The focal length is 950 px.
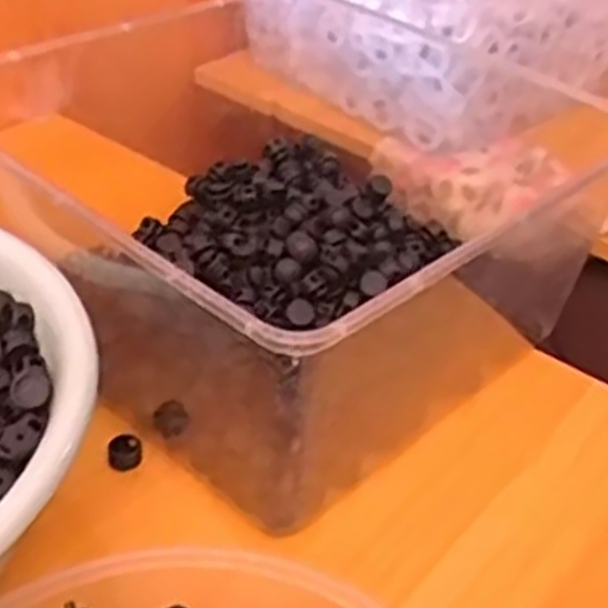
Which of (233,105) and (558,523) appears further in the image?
(233,105)

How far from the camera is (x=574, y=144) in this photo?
0.84 m

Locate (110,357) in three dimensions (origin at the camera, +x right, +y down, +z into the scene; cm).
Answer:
(-10.7, 2.9, 53.3)

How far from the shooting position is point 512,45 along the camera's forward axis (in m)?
0.72

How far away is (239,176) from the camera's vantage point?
2.249 ft

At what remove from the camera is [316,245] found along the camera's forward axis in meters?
0.60

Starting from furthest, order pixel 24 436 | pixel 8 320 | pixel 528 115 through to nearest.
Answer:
pixel 528 115, pixel 8 320, pixel 24 436

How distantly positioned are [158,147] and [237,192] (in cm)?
31.9

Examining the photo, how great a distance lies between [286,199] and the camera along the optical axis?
65.9 centimetres

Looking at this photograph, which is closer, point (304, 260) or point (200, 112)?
point (304, 260)

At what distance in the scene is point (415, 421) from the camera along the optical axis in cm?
52.3

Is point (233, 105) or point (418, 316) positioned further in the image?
point (233, 105)

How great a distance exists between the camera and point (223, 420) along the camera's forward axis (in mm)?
498

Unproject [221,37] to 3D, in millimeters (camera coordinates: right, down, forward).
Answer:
(-75, -244, 870)

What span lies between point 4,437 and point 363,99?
49.8 centimetres

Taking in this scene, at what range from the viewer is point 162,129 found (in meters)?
0.94

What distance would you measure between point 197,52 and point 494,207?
34.0 cm

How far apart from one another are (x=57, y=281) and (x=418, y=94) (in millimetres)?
385

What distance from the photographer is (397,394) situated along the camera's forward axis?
0.53 meters

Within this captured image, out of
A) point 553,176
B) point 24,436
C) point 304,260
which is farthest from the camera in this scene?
point 553,176

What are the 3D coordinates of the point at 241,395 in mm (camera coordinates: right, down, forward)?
(-33, 49, 510)

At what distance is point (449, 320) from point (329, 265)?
0.08 m

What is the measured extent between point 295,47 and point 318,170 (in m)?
0.18
